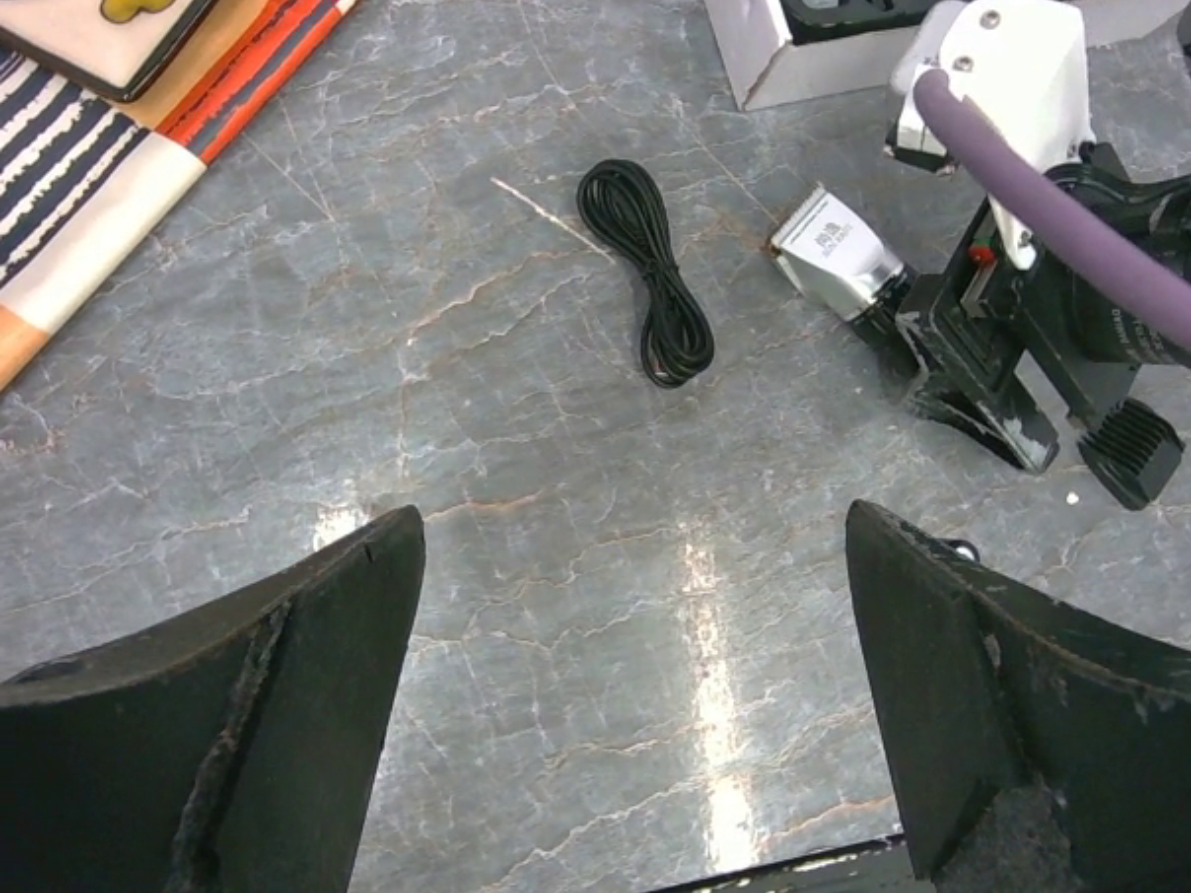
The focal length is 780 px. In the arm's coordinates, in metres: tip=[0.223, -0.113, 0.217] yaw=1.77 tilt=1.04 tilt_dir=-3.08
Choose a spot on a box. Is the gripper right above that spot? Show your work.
Box: at (773, 71)
Spot straight below the gripper: (538, 535)
Error right in the picture ≈ 0.102 m
Error up in the picture ≈ 0.212 m
Picture right, in the arm's axes = (cos(yaw), sin(yaw)) = (cos(1.77), sin(1.77)) = (-0.198, 0.980)
Picture up, in the arm's axes = (-sin(yaw), cos(yaw)) = (-0.980, -0.198)
Move = error right × picture right + error up × picture up = 0.102 × (-0.198, 0.980) + 0.212 × (-0.980, -0.198) = (-0.228, 0.058) m
Goal = tip + move = (0.223, -0.113) + (-0.228, 0.058) = (-0.005, -0.055) m
Length of the move = √((-0.228)² + 0.058²) = 0.235 m
Lined up (within 0.02 m)? 0.235 ≥ 0.02, so no
